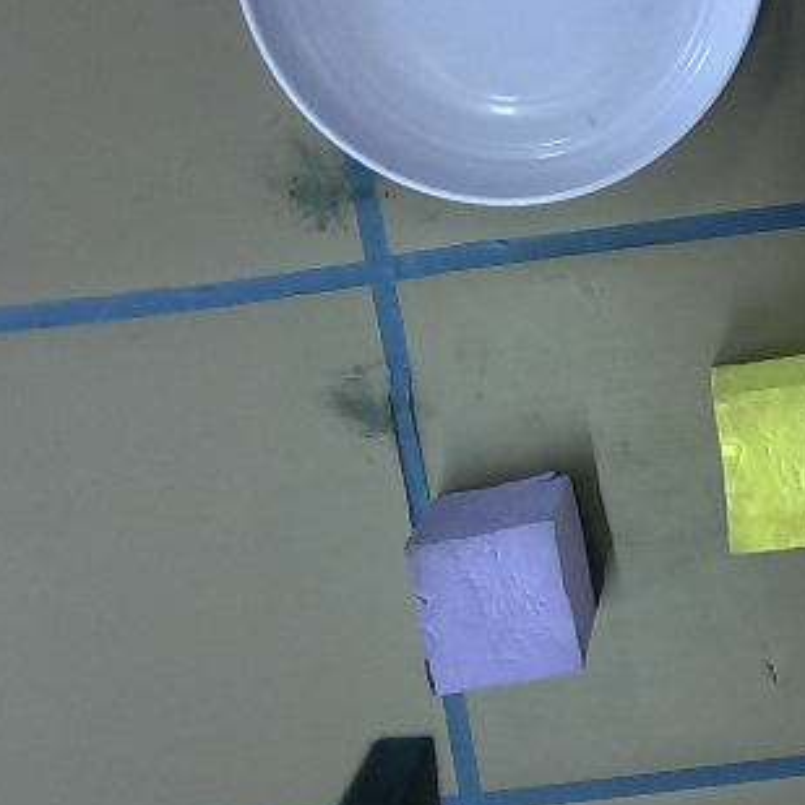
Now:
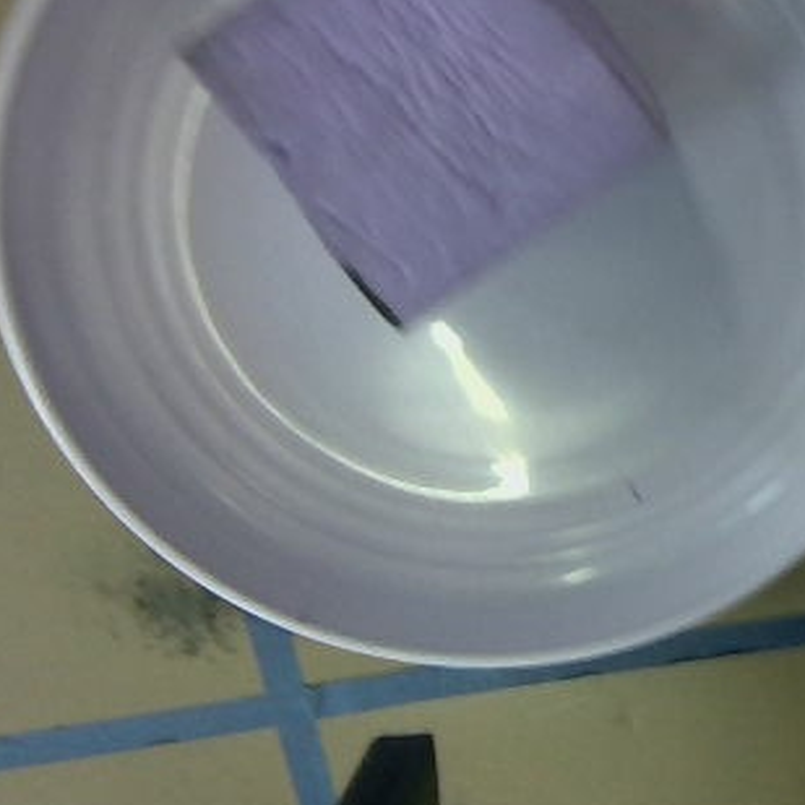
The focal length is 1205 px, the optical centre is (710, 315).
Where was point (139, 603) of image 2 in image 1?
[292, 193]
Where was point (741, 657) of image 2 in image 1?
[661, 246]
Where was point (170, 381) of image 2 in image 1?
[322, 33]
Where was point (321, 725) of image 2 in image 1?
[398, 285]
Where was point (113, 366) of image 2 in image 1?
[292, 17]
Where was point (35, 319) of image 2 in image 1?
out of view
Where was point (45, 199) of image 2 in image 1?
out of view
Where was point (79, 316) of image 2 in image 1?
out of view
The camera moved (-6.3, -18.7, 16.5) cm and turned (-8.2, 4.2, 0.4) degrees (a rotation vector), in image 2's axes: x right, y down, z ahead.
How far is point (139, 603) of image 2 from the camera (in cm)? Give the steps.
Same point in image 1: (292, 193)
Lens distortion: small
Corrected for the turn = (292, 193) rotated by (8.2, -4.2, -0.4) degrees = (176, 12)
Disparity in y = 12 - 603 = -591 px
Pixels from centre = 12 - 315 = -303 px
Depth = (focal length × move down - pixels from centre × move ahead) / disparity = (1205 × (-18.7) - (-303) × 16.5) / (-591) = (-22533.5 - (-4999.5)) / (-591) = -17534 / (-591) = 29.7 cm
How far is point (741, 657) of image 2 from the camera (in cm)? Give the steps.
Same point in image 1: (661, 246)
Lens distortion: small
Corrected for the turn = (661, 246) rotated by (8.2, -4.2, -0.4) degrees = (569, 70)
Disparity in y = 70 - 657 = -587 px
Pixels from centre = 70 - 315 = -245 px
Depth = (focal length × move down - pixels from centre × move ahead) / disparity = (1205 × (-18.7) - (-245) × 16.5) / (-587) = (-22533.5 - (-4042.5)) / (-587) = -18491 / (-587) = 31.5 cm
